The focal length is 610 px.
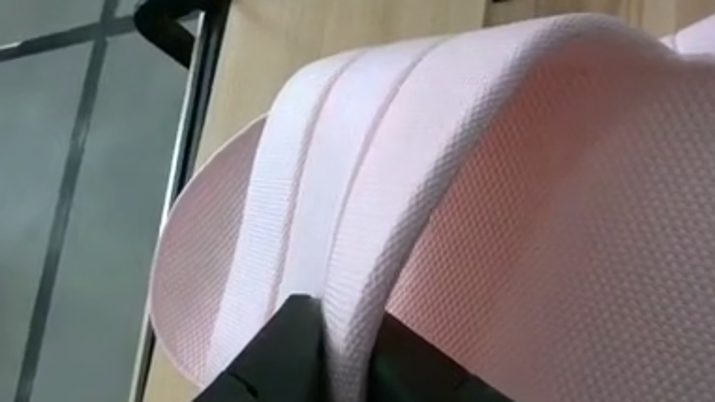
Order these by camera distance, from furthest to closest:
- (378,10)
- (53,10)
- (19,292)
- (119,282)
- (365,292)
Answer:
1. (53,10)
2. (19,292)
3. (119,282)
4. (378,10)
5. (365,292)

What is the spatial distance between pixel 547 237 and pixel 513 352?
0.028m

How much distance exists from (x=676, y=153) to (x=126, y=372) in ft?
5.750

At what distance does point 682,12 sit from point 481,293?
0.297 metres

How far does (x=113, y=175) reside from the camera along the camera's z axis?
1.902 metres

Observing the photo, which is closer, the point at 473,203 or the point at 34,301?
the point at 473,203

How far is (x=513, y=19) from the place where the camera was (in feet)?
1.344

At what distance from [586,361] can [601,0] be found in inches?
12.07

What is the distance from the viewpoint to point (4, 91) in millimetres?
2342

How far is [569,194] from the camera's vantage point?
0.141 m

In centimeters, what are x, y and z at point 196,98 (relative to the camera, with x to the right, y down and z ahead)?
(-13.7, -8.6, 50.5)

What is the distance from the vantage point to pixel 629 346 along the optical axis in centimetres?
13.8

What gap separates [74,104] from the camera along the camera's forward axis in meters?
2.112

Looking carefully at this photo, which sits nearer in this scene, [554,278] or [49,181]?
[554,278]

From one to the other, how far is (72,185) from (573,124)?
212.4cm

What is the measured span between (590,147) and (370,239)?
0.226 feet

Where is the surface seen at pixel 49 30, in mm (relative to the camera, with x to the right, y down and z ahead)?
(-1229, -680, 2312)

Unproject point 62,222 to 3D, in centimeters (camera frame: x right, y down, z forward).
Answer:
(-100.3, 7.3, 196.1)

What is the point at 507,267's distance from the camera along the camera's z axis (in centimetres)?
14.4

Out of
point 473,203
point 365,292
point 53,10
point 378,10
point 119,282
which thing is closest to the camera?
point 365,292

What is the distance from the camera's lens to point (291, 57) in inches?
16.91

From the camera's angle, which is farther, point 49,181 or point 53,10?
point 53,10

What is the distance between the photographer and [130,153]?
190.0 centimetres
